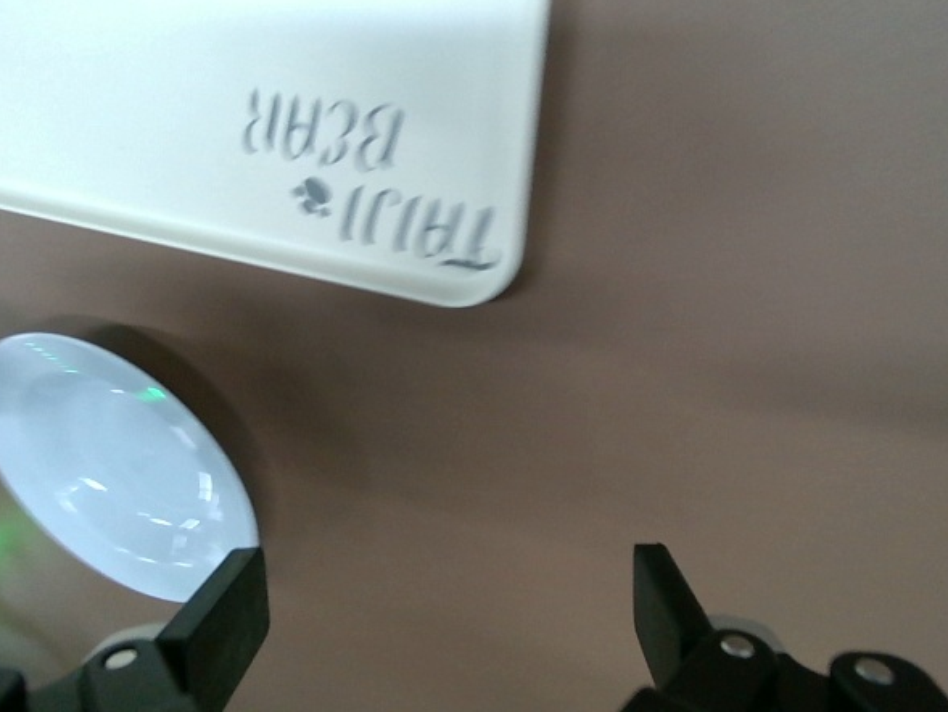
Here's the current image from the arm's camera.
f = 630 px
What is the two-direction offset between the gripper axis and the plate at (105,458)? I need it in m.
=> 0.26 m left, 0.06 m down.
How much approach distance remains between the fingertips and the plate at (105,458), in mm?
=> Roughly 271 mm.
